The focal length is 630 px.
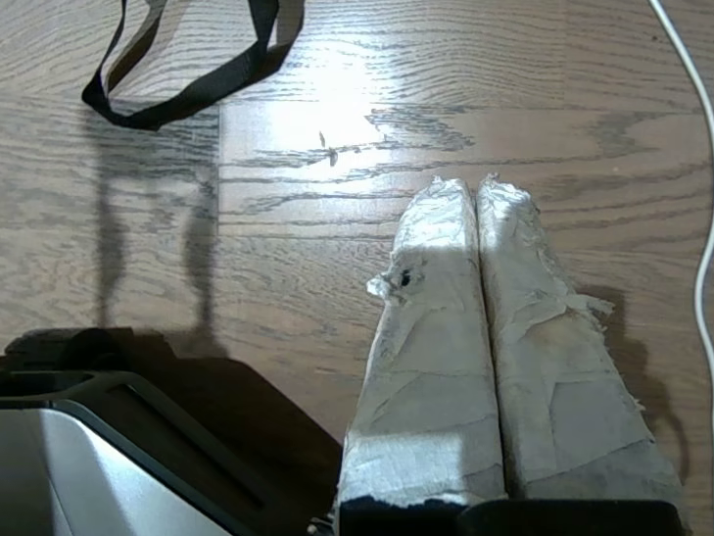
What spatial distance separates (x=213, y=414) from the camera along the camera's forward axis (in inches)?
25.09

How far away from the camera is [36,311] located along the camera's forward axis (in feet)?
2.127

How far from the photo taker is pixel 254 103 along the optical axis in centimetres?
59.8

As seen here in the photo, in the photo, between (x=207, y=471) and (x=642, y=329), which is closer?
(x=207, y=471)

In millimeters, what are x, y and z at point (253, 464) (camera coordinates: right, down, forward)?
(-95, 183, 611)

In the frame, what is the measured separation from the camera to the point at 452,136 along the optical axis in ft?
1.892

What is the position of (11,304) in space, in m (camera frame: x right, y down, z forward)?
(-0.334, 0.034, 0.651)

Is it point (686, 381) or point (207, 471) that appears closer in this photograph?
point (207, 471)

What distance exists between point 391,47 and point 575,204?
224 mm

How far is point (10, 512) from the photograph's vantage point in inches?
15.33

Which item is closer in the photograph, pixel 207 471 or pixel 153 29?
pixel 207 471

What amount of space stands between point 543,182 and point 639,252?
11.1 cm

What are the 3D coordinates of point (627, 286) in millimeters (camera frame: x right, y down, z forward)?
(253, 18, 572)

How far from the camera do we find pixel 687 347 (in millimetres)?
571

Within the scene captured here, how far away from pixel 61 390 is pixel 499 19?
457 millimetres

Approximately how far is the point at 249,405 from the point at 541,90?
406mm

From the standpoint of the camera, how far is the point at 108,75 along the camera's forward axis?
2.011 feet

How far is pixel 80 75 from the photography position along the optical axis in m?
0.616

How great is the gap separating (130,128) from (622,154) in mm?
461

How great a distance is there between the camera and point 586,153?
0.562m

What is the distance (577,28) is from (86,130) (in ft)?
1.538
